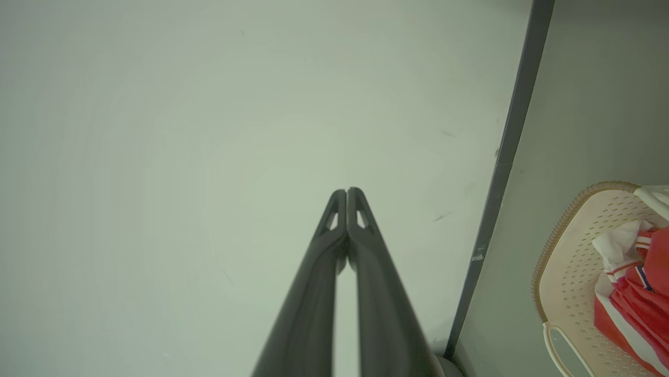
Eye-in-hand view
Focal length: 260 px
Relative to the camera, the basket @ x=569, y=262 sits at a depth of 38.9 cm.
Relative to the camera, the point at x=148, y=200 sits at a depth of 56.6 cm.
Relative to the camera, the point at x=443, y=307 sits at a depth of 98.3 cm.
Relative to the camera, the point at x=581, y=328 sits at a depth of 38.6 cm.
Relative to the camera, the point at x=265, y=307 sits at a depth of 83.1 cm.
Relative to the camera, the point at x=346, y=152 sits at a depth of 56.9 cm.
